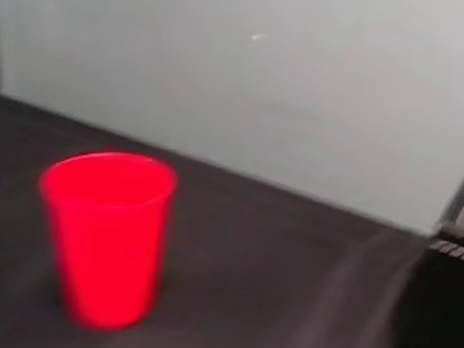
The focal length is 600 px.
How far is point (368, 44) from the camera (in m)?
0.709
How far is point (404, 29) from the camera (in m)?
0.683
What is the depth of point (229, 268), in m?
0.394
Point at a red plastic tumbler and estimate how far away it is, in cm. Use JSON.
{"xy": [116, 252], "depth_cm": 29.2}
